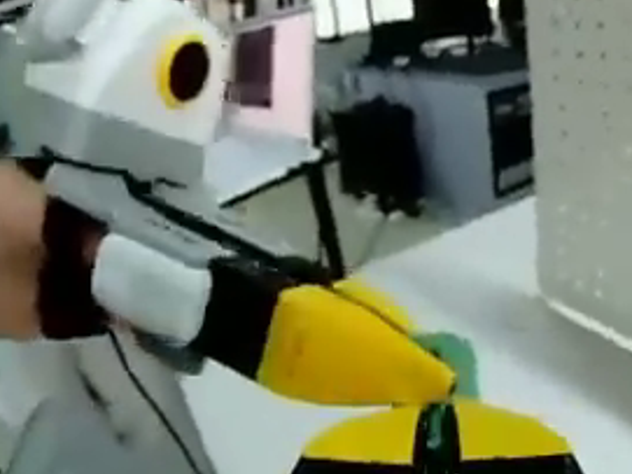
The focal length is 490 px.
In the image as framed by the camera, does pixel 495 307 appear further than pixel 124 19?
Yes

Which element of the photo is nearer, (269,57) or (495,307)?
(495,307)

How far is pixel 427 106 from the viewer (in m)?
2.46

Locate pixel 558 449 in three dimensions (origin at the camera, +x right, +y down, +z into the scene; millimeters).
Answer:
(42, 42, 79)

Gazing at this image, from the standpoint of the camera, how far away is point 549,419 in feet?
1.21

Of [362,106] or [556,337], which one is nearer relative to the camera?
[556,337]

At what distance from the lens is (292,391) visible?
12.4 centimetres

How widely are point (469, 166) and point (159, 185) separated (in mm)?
2322

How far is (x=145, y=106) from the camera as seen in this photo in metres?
0.16

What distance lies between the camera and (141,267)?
0.409 ft

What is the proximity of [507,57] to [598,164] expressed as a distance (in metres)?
2.39

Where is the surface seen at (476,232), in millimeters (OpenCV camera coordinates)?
(236, -5, 702)

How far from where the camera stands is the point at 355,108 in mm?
2755

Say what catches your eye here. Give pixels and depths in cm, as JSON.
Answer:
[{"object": "hook", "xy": [462, 358], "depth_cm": 12.9}]

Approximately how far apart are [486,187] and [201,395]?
206.1 cm

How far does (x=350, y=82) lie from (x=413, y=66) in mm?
567

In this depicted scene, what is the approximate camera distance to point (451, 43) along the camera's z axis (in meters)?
2.78

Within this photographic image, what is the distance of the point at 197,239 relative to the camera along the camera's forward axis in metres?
0.14
